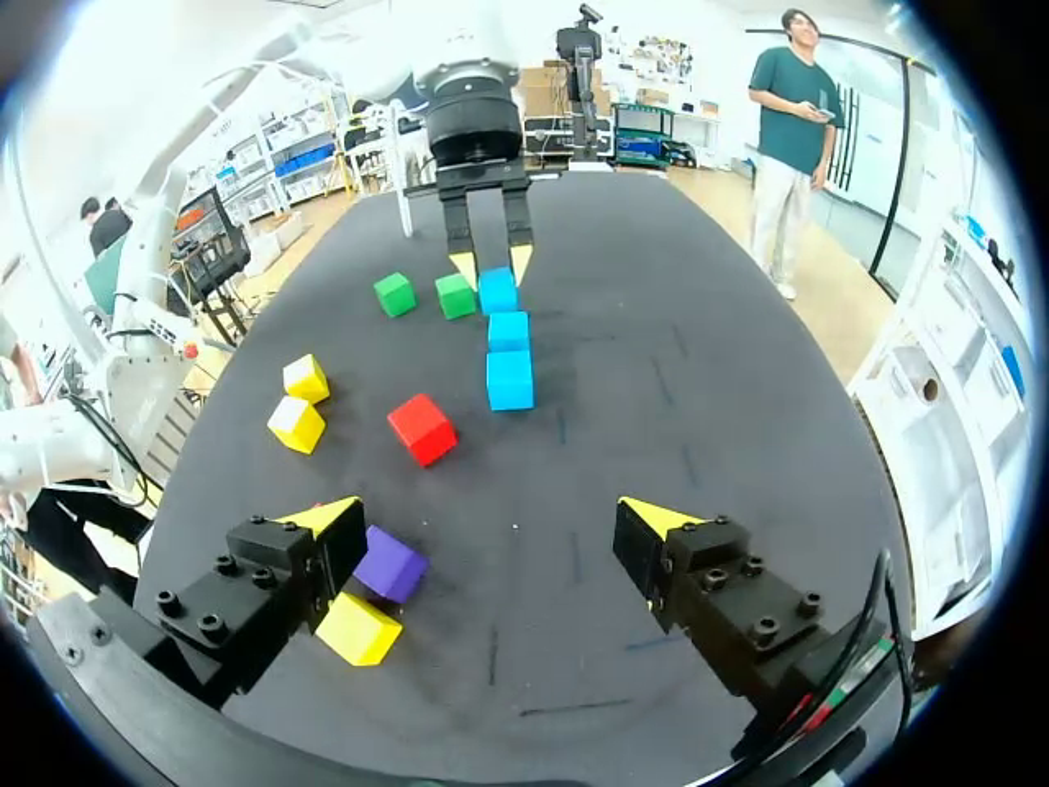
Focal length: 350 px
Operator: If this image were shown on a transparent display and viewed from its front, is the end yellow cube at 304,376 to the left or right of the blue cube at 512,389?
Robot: left
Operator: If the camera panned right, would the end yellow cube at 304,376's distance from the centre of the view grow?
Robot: yes
